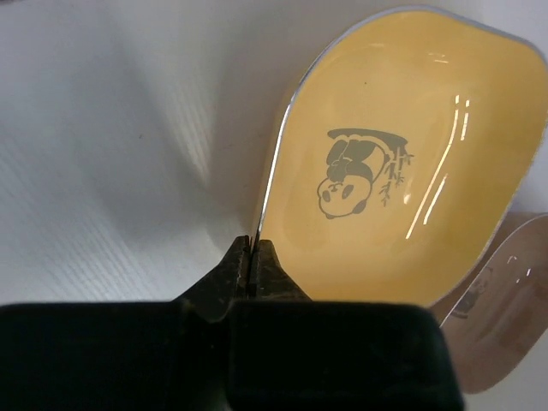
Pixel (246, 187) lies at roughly 16 centimetres from the camera.
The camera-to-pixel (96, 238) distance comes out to 14 centimetres.
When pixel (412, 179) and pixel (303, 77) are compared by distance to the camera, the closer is pixel (303, 77).
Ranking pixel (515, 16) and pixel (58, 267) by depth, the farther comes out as pixel (515, 16).
